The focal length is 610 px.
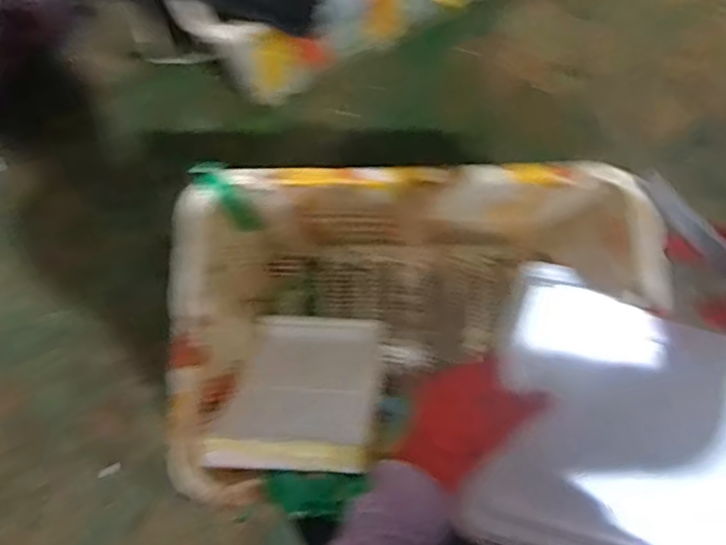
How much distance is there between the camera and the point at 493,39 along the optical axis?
1330 millimetres

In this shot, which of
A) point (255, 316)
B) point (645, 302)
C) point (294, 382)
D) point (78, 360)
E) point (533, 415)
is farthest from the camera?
point (78, 360)

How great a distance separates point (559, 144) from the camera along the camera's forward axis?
1.378 m

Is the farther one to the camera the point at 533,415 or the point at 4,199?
the point at 4,199

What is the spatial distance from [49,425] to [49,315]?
0.694ft

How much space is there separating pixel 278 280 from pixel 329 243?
4.93 inches

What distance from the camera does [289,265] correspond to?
120.6 centimetres

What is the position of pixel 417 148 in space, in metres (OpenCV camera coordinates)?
(0.111, -0.252, 1.237)

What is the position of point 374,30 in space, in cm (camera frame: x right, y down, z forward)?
(2.5, -50.8, 127.9)

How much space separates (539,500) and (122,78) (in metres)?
1.124

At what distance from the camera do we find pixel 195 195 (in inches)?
34.53

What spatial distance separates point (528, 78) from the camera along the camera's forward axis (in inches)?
53.01

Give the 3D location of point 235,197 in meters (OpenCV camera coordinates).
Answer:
(-0.186, -0.110, 0.896)

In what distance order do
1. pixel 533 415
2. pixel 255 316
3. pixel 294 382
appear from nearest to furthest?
pixel 533 415 → pixel 294 382 → pixel 255 316

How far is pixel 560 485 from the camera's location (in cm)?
53.3

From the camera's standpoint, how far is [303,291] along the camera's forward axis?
1.221m

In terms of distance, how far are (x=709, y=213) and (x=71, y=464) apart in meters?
1.449

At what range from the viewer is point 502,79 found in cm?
136.5

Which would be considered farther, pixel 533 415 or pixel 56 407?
pixel 56 407

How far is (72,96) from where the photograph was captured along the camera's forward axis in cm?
120.4

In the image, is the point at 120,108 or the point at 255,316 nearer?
the point at 255,316

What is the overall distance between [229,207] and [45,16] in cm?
59.5

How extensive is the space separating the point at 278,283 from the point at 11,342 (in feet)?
1.681
